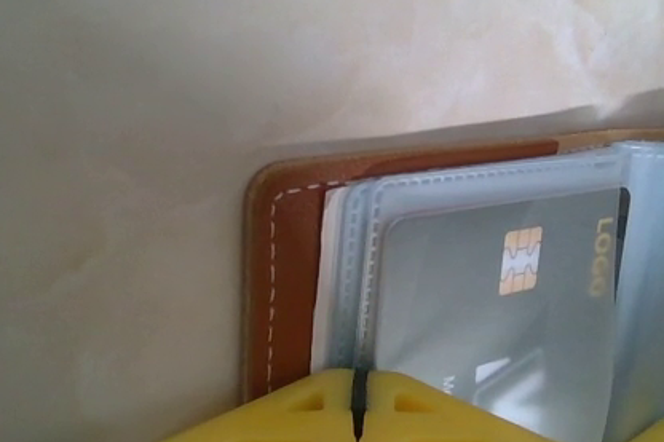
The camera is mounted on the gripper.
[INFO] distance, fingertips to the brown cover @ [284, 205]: 0.03 meters
